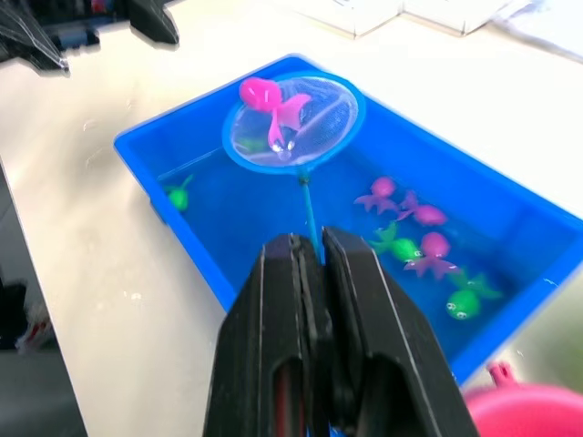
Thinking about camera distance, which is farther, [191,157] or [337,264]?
[191,157]

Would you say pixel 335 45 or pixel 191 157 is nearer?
pixel 191 157

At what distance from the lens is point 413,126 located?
0.257 m

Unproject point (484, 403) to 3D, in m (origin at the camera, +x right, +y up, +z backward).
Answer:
(0.085, -0.083, -0.154)

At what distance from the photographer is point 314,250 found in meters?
0.079

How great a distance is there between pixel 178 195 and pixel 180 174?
0.032 m

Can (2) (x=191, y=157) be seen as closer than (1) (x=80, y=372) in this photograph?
No

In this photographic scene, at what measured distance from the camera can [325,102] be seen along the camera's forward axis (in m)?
0.187

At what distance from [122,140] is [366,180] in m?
0.205

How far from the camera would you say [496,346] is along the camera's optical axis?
163mm

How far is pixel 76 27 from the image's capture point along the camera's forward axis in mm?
251

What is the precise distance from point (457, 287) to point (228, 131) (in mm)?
176

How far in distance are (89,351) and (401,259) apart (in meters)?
0.233

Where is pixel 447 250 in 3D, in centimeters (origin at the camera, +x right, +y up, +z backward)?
(10.9, -2.4, -24.9)

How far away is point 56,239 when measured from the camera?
0.331m

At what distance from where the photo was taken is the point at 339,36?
1.753 ft

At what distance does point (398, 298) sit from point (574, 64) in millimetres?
527

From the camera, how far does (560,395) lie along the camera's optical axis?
0.153 m

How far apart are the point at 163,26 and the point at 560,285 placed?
0.294 m

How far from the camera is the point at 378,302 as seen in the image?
0.204 feet

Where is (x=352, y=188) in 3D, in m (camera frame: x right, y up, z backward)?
(0.050, 0.022, -0.293)

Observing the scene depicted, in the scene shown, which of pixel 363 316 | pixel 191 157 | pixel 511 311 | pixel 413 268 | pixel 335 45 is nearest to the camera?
pixel 363 316

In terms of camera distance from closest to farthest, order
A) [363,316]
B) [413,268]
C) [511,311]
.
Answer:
[363,316]
[511,311]
[413,268]
